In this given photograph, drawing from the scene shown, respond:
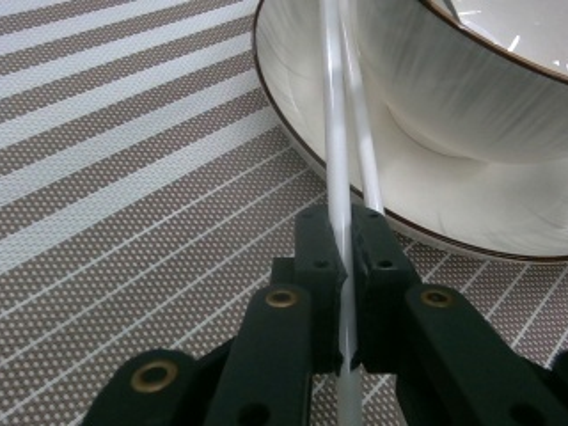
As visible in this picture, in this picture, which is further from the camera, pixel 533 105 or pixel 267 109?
pixel 267 109

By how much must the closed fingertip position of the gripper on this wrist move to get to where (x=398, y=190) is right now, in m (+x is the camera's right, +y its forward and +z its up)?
(0.031, 0.040, 0.016)

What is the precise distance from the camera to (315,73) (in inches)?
7.10

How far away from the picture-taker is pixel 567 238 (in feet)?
0.45

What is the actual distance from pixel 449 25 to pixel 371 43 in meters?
0.03

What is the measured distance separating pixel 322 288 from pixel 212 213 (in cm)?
7.5

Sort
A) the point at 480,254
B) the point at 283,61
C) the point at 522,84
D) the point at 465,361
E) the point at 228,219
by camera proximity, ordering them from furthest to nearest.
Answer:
the point at 283,61 > the point at 228,219 > the point at 480,254 > the point at 522,84 > the point at 465,361

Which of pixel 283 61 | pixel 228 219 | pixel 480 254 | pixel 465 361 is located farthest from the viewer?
pixel 283 61

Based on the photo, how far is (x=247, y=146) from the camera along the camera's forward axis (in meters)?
0.16

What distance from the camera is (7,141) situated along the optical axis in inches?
5.64

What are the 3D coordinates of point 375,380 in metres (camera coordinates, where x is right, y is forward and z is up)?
(0.026, 0.109, -0.048)

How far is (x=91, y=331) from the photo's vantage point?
11.7 cm

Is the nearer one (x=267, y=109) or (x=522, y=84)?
(x=522, y=84)

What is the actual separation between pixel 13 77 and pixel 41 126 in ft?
0.10

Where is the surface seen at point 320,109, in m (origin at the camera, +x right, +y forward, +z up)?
(0.016, 0.171, 0.046)

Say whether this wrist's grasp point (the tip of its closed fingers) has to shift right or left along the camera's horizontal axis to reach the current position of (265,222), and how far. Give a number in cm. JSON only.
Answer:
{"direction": "left", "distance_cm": 2.1}

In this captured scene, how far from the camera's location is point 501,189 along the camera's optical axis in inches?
6.41

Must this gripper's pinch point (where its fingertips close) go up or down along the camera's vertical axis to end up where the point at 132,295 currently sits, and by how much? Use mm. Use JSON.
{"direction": "down", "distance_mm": 19}

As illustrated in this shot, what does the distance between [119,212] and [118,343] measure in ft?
0.15

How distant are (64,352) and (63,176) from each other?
62 millimetres

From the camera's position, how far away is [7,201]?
0.434 feet

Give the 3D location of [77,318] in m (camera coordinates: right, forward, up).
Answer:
(-0.062, 0.118, -0.032)

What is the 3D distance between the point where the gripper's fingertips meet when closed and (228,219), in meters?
0.05

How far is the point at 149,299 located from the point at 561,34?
19.5 cm

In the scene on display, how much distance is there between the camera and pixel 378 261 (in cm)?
7.7

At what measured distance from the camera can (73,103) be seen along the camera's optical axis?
15.6 centimetres

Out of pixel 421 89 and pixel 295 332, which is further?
pixel 421 89
